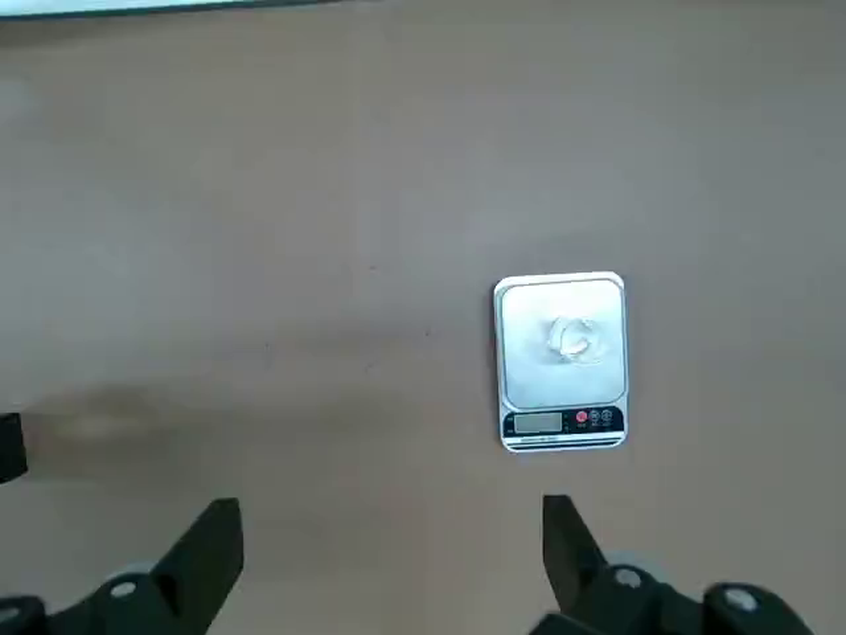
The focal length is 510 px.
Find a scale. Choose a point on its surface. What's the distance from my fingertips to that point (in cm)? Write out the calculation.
Where the fingertips would meet: pixel (396, 499), depth ~ 15.6 cm
Scale: pixel (562, 360), depth ~ 56.8 cm
Forward = object depth - fingertip depth = 56.8 - 15.6 = 41.2 cm
Right of the fingertips ~ 16.1 cm
Down from the fingertips ~ -1.0 cm
Distance = sqrt(forward**2 + right**2 + down**2) = sqrt(41.2**2 + 16.1**2 + (-1.0)**2) = 44.2 cm
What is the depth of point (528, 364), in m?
0.57
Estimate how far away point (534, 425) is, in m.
0.59
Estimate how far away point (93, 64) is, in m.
0.58
